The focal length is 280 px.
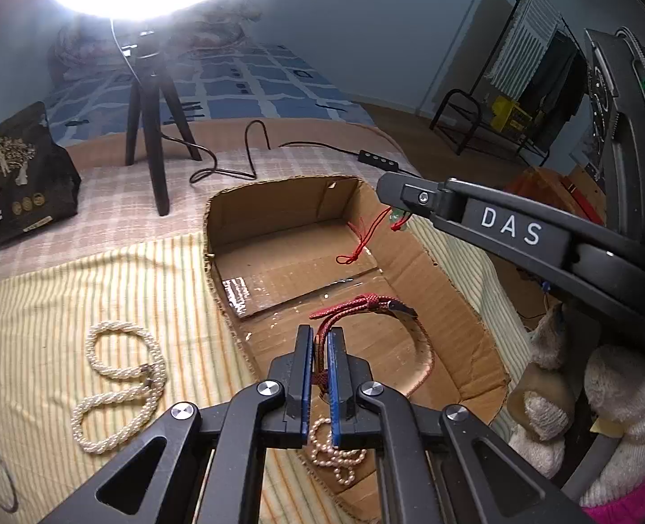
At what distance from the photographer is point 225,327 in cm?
21.2

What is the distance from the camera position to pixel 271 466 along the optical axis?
15.6 centimetres

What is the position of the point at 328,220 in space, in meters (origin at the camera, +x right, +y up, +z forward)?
(0.007, 0.046, 0.309)

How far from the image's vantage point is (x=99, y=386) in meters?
0.146

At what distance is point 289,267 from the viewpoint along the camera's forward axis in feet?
0.846

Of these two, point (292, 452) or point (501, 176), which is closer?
point (292, 452)

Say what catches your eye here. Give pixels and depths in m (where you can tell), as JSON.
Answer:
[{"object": "red braided strap watch", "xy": [360, 305], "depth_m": 0.122}, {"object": "cord", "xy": [356, 251]}, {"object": "small pearl strand", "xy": [339, 455]}, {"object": "thick pearl rope necklace", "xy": [120, 395]}, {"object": "open cardboard box", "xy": [446, 295], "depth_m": 0.229}, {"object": "striped cloth", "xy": [48, 340]}]

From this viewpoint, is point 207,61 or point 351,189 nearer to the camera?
point 351,189

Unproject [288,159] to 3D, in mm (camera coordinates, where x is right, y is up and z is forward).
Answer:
(-49, 148, 379)

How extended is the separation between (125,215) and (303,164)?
248 mm

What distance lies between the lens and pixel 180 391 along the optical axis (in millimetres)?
170

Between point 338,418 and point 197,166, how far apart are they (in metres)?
0.355

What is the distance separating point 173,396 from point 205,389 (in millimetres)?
26

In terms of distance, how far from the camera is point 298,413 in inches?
2.82

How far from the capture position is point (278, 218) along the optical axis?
26.9 centimetres

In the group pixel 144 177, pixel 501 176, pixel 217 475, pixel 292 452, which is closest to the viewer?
pixel 217 475

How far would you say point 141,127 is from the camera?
1.168 ft

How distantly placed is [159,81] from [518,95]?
2.226m
